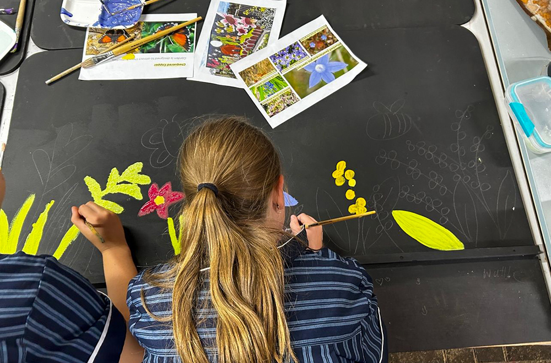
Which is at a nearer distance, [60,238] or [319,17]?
[60,238]

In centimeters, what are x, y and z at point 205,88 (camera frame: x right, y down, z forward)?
(-19, -25, 100)

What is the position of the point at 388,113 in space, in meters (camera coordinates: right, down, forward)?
(0.29, -0.17, 0.97)

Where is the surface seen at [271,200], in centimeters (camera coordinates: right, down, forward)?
(-1, 3, 65)

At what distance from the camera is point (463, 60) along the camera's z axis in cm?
102

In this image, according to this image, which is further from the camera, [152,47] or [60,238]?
[152,47]

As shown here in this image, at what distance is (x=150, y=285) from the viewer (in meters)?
0.62

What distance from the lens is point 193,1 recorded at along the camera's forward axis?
1.11m

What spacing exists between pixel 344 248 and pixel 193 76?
59 cm

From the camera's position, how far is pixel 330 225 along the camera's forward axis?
2.90 ft

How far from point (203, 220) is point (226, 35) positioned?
0.69 meters

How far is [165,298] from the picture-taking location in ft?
1.94

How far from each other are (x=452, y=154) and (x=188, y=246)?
692 millimetres

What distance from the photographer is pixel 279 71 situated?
3.32 ft

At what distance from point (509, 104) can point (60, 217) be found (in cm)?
112

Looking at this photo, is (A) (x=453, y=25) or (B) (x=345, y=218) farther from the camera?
(A) (x=453, y=25)

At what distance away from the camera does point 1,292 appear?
20.0 inches

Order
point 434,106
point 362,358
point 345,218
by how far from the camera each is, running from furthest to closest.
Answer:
point 434,106
point 345,218
point 362,358

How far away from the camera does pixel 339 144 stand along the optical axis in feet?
3.08

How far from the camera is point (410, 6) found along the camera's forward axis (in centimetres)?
109

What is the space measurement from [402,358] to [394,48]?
891mm

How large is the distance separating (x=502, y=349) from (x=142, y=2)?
1.49 m

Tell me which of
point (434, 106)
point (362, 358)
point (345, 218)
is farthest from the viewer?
point (434, 106)
